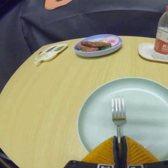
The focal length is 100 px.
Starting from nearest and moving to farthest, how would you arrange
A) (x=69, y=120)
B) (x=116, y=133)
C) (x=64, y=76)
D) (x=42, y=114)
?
(x=116, y=133), (x=69, y=120), (x=42, y=114), (x=64, y=76)

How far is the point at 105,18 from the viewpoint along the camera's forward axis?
0.504 m

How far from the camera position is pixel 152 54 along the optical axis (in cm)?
29.5

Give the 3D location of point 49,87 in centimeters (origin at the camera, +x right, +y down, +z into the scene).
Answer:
(-11.0, 0.9, 31.3)

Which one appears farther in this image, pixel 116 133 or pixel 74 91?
pixel 74 91

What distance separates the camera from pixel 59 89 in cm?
29.7

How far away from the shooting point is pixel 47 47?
0.634 m

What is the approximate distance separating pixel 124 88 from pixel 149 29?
1.779 feet

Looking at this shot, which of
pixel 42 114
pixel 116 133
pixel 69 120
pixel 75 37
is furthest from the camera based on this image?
pixel 75 37

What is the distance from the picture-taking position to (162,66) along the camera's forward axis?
0.254m

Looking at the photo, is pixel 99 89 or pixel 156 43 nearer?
pixel 99 89

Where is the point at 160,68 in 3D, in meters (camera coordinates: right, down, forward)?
(0.229, -0.061, 0.248)

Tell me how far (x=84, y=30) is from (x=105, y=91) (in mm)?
596

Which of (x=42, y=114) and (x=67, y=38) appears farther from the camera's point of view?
(x=67, y=38)

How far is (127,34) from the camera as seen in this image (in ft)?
1.777

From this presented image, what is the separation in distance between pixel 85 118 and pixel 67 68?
0.768ft

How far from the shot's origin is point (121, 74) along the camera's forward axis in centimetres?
27.3

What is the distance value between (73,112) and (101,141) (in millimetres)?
99

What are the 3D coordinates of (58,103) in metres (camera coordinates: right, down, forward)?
(-0.068, 0.055, 0.256)

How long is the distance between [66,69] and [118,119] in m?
0.264

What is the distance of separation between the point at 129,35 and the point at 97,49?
34.4cm

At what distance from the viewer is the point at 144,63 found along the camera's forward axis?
28.5 cm

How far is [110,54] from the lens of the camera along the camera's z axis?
370 millimetres
